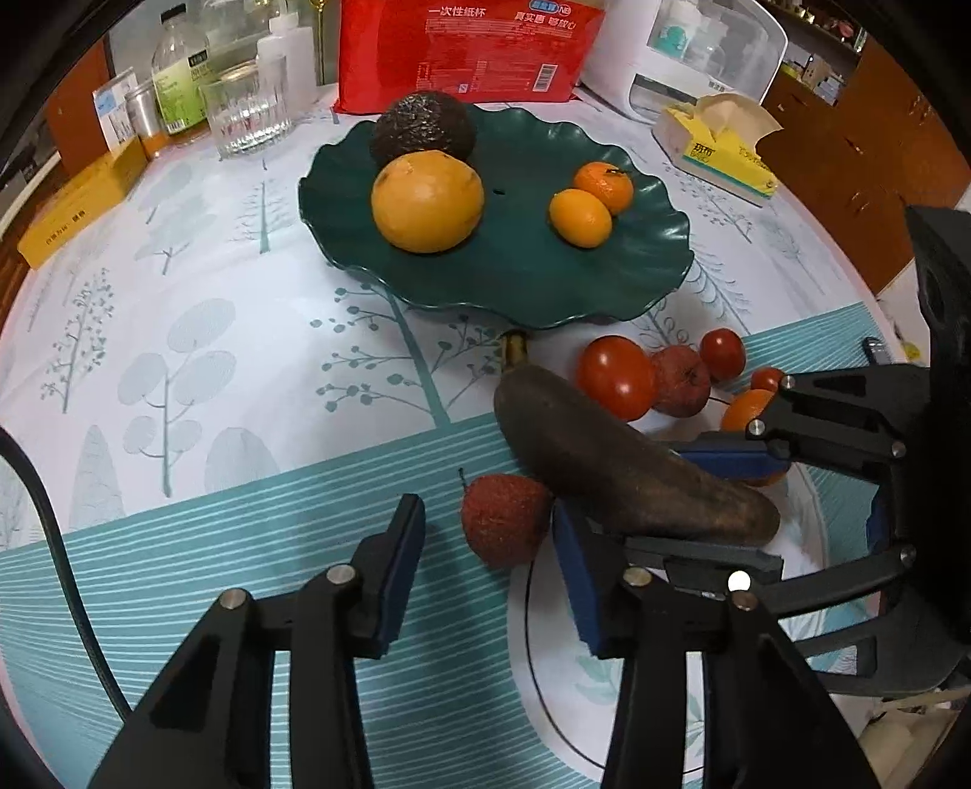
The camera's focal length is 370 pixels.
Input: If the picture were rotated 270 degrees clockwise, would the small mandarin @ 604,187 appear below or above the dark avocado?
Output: Above.
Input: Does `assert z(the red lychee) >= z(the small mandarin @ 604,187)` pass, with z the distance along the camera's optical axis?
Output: No.
